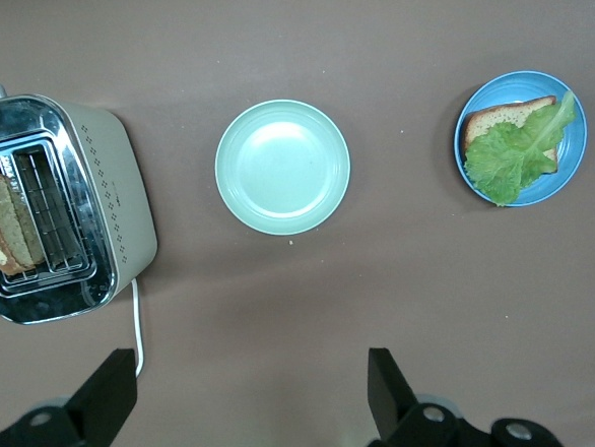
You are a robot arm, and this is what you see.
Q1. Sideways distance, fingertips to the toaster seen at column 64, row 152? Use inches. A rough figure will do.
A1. 9 in to the left

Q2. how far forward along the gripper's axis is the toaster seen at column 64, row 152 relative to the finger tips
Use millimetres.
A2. 261 mm

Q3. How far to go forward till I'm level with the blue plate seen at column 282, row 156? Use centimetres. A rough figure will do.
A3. 44 cm

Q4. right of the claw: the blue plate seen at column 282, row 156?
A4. yes

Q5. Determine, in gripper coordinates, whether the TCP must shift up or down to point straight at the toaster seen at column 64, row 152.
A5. up

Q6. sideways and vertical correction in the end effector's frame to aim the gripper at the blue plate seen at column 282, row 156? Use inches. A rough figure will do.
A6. 1 in to the right and 4 in up

